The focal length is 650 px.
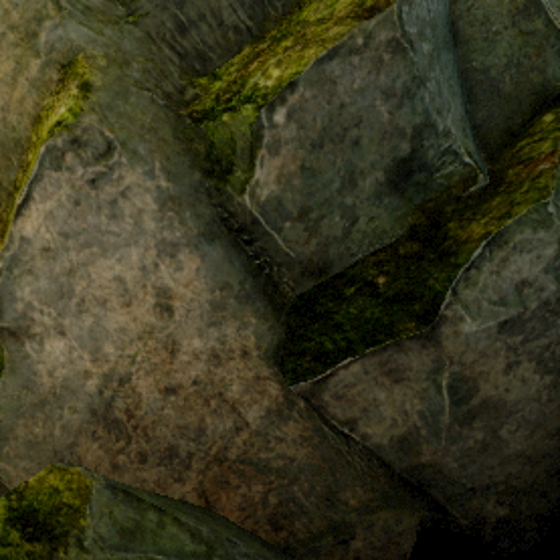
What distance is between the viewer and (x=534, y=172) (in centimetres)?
453

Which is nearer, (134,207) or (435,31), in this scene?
(134,207)

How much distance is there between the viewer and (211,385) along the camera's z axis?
461cm

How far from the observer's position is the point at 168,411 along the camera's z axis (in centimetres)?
458

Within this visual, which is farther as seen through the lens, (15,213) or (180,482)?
(180,482)

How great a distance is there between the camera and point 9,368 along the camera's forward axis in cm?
437

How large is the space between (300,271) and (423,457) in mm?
1519

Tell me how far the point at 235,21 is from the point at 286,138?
1.21 m

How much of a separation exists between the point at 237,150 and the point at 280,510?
2644 mm

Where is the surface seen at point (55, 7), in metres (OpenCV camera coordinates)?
(-1.53, -1.79, 4.53)

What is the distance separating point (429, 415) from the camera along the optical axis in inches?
175

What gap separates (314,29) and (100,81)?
1.39 meters

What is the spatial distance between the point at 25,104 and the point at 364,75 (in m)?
2.23

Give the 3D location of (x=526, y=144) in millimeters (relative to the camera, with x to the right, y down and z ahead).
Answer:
(1540, -816, 4996)

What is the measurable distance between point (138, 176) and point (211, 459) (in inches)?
82.5

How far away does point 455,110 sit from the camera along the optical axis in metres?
4.89

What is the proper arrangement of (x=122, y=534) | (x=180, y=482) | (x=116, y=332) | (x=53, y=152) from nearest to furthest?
1. (x=122, y=534)
2. (x=53, y=152)
3. (x=116, y=332)
4. (x=180, y=482)

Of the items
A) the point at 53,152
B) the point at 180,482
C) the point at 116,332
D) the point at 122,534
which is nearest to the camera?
the point at 122,534

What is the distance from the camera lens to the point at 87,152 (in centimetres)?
417

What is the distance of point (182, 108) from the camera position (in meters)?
4.87

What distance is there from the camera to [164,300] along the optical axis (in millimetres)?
4423

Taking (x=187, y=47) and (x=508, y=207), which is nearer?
(x=508, y=207)

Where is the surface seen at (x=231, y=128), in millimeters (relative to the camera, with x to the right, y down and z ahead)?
(-351, -938, 4457)
